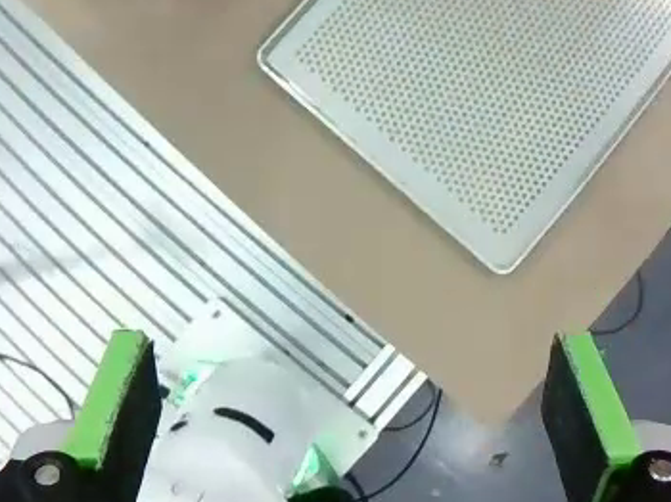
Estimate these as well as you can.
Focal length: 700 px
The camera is 25in above the table.
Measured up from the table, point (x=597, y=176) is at 0in.
